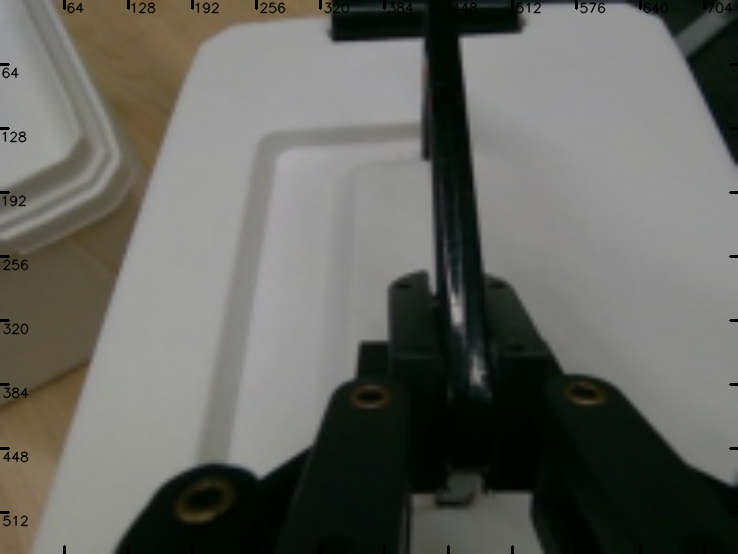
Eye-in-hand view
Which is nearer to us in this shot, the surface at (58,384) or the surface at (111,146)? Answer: the surface at (111,146)
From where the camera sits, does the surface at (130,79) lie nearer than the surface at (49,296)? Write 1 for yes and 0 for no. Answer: 0
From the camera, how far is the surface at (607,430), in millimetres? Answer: around 59mm
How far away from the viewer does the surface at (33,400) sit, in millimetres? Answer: around 309mm
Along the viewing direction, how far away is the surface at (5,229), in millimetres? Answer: around 209mm
